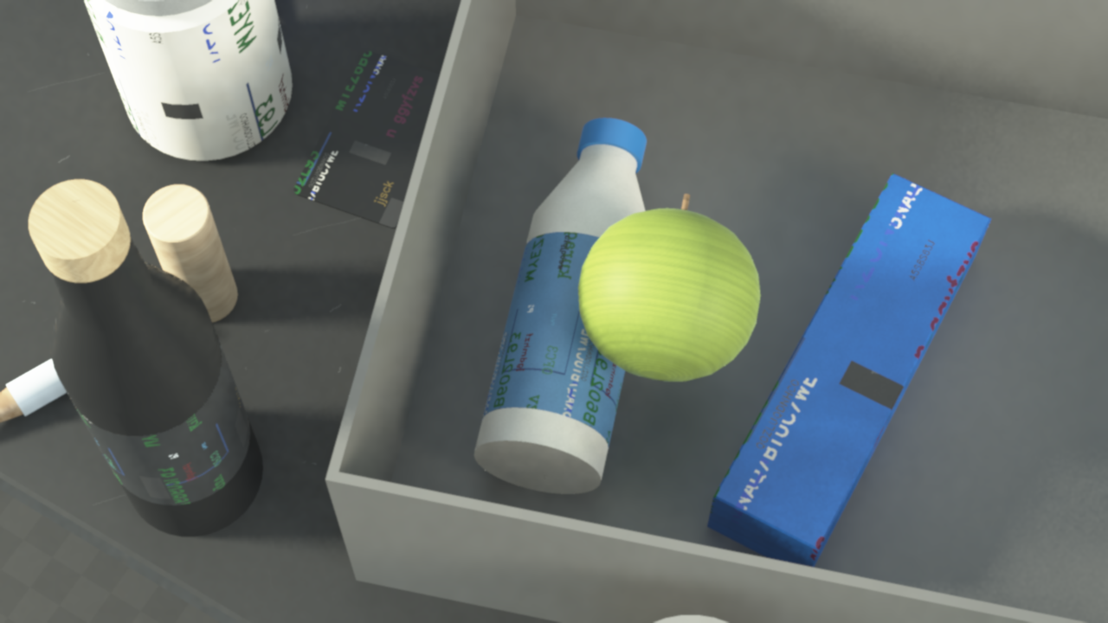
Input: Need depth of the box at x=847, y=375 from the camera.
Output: around 81.0 centimeters
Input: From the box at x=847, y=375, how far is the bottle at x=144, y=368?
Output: around 29.9 centimeters
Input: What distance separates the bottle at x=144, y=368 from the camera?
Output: around 68.5 centimeters
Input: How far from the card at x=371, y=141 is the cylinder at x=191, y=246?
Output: around 13.5 centimeters
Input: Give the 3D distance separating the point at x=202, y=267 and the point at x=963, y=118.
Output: around 36.6 centimeters
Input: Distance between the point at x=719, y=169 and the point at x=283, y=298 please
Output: around 21.3 centimeters
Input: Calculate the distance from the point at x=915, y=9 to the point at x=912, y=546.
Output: around 24.3 centimeters
